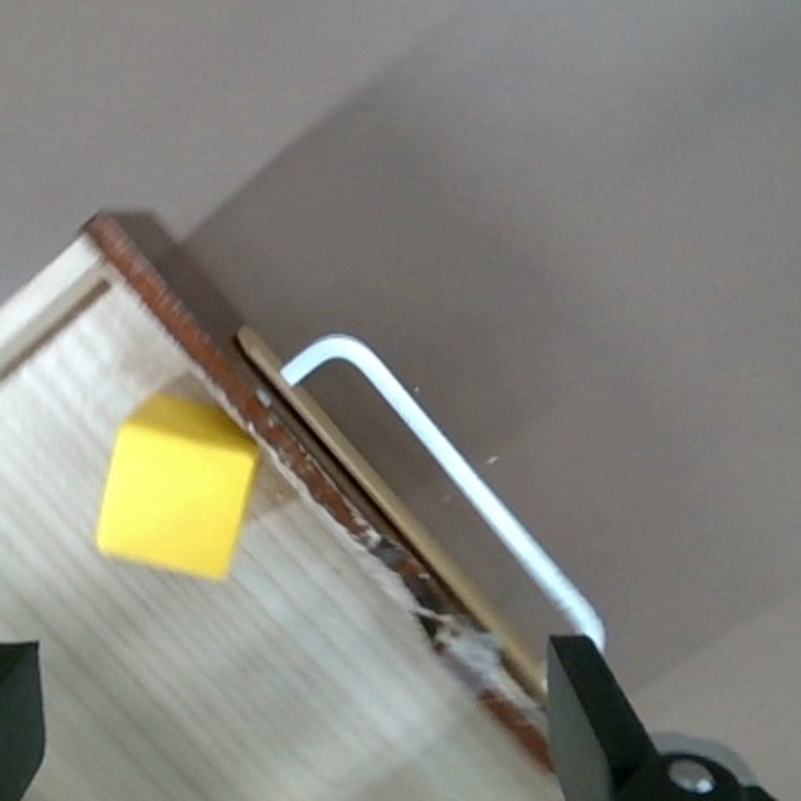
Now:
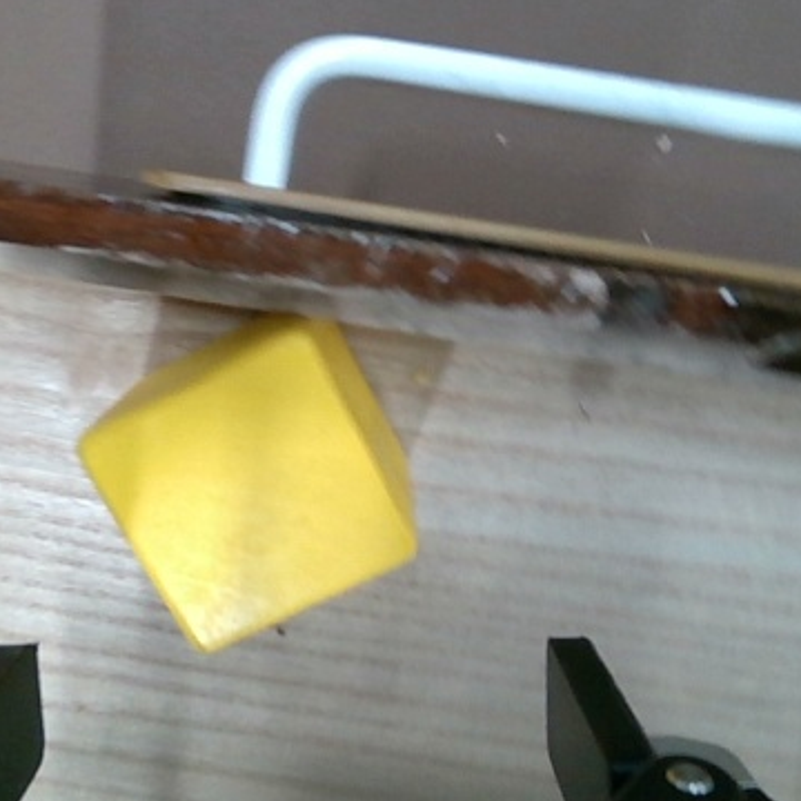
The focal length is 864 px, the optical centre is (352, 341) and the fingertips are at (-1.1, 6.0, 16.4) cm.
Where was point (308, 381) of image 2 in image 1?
[237, 477]
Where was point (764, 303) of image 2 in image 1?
[433, 590]
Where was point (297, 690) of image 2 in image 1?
[97, 593]
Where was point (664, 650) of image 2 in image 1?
[284, 708]
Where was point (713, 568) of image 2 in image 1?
[337, 686]
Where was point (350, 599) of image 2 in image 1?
[163, 572]
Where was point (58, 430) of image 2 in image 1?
[92, 383]
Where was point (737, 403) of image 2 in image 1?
[406, 619]
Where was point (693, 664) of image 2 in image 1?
[291, 725]
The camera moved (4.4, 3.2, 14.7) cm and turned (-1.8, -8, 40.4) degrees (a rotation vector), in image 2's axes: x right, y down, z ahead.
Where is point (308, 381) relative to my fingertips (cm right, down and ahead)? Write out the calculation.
Same point in image 1: (237, 477)
Lens distortion: small
With the camera's turn undone = (237, 477) rotated by (1.8, 8, -40.4) degrees = (454, 452)
Parallax in x = 454 - 308 = 146 px
Pixels from centre = 454 - 352 = 102 px
Depth = (focal length × move right - pixels from centre × move ahead) / parallax = (864 × 4.4 - 102 × 14.7) / 146 = (3801.6 - 1499.4) / 146 = 2302.2 / 146 = 15.8 cm
Right of the camera = (x - centre x) × depth / focal length = (308 - 352) × 15.8 / 864 = -0.8 cm
Down from the camera = (y - centre y) × depth / focal length = (381 - 341) × 15.8 / 864 = 0.7 cm
Offset = (right, down, depth) - fingertips = (-0.8, 0.7, 15.8) - (-1.1, 6.0, 16.4) = (0.3, -5.3, -0.6) cm
Between the fingers? no
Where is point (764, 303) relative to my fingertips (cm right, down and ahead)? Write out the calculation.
Same point in image 1: (433, 590)
Lens distortion: small
With the camera's turn undone = (433, 590) rotated by (1.8, 8, -40.4) degrees = (685, 415)
Parallax in y = 415 - 303 = 112 px
Pixels from centre = 415 - 341 = 74 px
Depth = (focal length × move down - pixels from centre × move ahead) / parallax = (864 × 3.2 - 74 × 14.7) / 112 = (2764.8 - 1087.8) / 112 = 1677 / 112 = 15.0 cm
Right of the camera = (x - centre x) × depth / focal length = (764 - 352) × 15.0 / 864 = 7.2 cm
Down from the camera = (y - centre y) × depth / focal length = (303 - 341) × 15.0 / 864 = -0.7 cm
Offset = (right, down, depth) - fingertips = (7.2, -0.7, 15.0) - (-1.1, 6.0, 16.4) = (8.3, -6.7, -1.4) cm
Between the fingers? no
